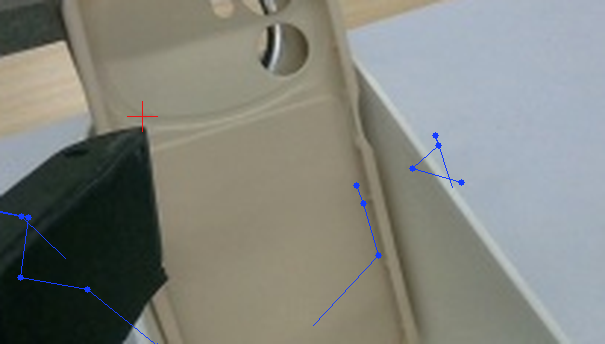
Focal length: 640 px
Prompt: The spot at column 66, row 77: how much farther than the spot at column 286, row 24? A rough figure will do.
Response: 8 inches

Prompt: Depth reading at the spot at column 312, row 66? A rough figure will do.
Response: 9 inches

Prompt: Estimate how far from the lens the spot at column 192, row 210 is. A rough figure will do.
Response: 9 inches

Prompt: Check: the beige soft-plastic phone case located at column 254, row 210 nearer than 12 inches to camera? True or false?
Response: true

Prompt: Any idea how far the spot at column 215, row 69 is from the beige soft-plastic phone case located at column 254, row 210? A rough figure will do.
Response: 2 inches

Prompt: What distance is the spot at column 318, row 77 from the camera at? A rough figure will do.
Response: 9 inches

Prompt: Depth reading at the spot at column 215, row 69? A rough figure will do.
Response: 8 inches

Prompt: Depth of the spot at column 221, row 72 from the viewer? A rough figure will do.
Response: 8 inches

